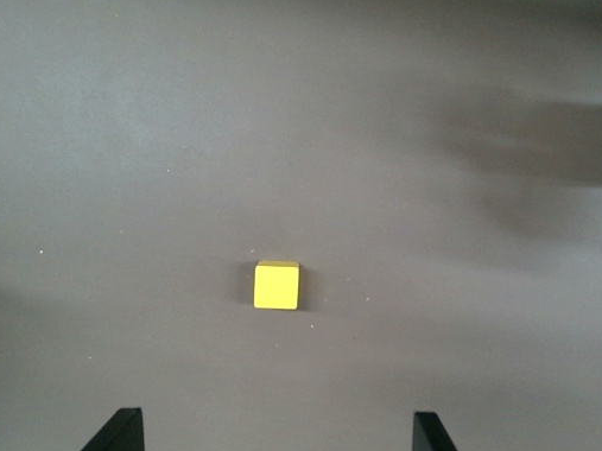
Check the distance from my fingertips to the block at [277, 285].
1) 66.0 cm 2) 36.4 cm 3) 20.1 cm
2
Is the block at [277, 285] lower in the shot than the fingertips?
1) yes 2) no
2
